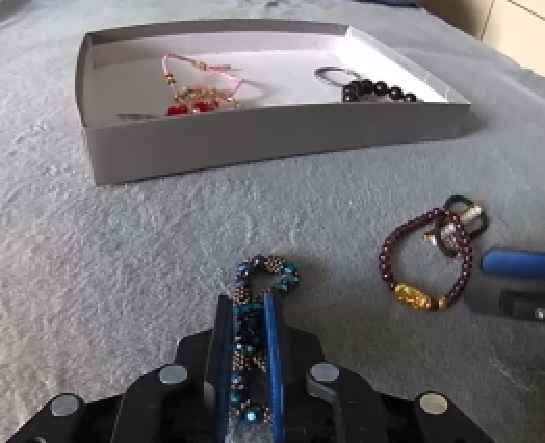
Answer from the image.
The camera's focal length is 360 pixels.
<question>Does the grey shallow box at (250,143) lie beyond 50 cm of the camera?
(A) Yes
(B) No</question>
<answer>(B)</answer>
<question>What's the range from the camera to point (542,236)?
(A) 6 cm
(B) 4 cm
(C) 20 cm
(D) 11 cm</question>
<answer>(C)</answer>
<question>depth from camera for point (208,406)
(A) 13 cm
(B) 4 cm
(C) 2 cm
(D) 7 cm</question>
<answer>(D)</answer>
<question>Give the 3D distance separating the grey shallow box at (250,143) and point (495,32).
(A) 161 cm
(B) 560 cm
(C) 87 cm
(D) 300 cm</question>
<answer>(A)</answer>
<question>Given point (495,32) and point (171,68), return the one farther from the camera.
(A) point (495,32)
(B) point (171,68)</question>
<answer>(A)</answer>
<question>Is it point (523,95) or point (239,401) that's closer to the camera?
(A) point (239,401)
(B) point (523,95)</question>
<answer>(A)</answer>
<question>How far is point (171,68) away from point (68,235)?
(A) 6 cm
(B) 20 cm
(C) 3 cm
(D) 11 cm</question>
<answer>(B)</answer>
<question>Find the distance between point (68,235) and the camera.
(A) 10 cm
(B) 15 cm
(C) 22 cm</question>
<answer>(B)</answer>
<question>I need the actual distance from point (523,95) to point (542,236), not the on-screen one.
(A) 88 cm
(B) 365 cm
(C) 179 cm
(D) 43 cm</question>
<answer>(D)</answer>
